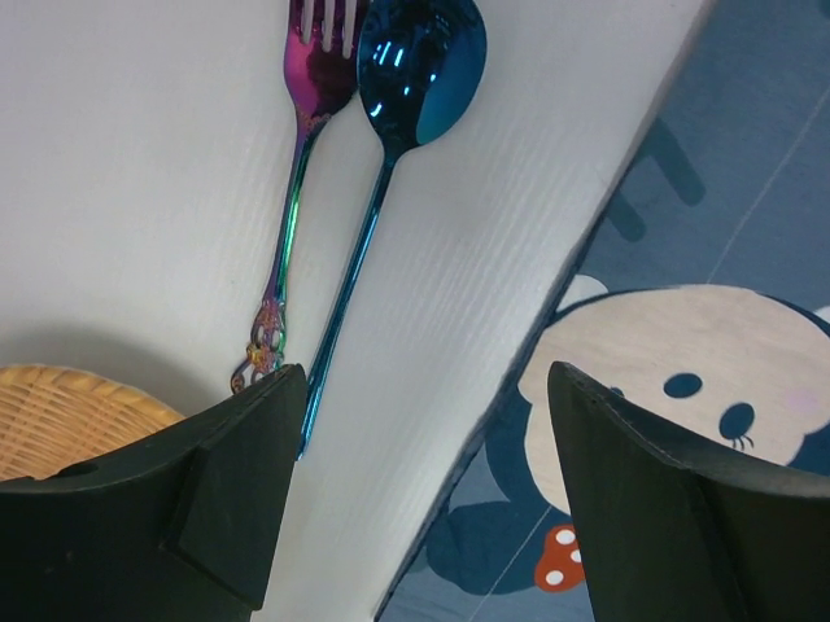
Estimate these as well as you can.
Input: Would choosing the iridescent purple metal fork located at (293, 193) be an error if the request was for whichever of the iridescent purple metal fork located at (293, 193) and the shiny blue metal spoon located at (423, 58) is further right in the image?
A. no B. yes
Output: B
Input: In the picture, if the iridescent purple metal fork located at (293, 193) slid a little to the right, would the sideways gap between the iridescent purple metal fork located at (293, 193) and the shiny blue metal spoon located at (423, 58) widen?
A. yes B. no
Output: B
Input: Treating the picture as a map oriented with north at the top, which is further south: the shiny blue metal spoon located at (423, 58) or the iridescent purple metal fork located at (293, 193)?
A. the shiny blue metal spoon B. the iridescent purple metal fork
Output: B
